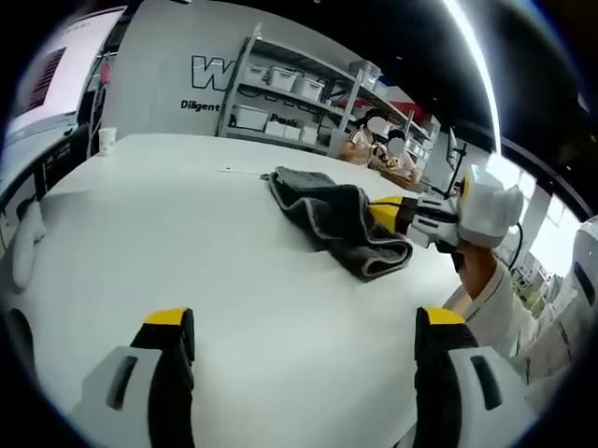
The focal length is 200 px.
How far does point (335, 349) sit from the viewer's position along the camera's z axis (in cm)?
15.0

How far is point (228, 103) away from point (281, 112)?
1.080m

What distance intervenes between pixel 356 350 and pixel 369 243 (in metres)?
0.174

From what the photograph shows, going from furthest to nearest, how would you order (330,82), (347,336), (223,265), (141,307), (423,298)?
(330,82) → (423,298) → (223,265) → (347,336) → (141,307)

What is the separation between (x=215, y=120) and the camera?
217.6 cm

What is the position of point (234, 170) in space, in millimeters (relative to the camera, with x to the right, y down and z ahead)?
(-180, -143, 491)

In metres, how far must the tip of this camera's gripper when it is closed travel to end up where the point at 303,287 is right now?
0.090

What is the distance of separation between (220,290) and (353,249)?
0.596 ft

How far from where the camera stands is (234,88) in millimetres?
1580

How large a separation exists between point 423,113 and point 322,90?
3.441 m

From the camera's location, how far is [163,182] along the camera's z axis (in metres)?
0.318

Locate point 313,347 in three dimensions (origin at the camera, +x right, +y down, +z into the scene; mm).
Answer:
(9, 107, 148)

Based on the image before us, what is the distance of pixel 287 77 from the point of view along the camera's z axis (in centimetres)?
173.6

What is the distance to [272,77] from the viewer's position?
1702 mm

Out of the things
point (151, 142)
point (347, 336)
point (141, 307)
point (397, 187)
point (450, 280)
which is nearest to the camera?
point (141, 307)

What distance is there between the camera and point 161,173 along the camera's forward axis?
0.351 metres

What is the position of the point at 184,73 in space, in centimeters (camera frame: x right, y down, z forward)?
(-145.8, -186.0, 156.6)

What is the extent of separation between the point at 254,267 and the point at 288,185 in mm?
225

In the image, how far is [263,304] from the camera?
175mm

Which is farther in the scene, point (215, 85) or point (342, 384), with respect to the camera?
point (215, 85)

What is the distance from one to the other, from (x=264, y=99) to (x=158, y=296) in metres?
2.866

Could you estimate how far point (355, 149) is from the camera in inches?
64.25

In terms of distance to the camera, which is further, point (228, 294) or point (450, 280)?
point (450, 280)

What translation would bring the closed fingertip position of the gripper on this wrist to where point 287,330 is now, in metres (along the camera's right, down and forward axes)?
(-0.011, 0.044, 0.033)

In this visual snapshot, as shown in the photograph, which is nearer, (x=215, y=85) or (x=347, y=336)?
(x=347, y=336)

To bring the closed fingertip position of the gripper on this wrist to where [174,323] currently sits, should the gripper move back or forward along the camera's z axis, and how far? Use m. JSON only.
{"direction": "back", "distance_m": 0.053}

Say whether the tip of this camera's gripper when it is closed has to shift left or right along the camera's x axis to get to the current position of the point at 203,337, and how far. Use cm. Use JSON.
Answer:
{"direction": "left", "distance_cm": 7.6}
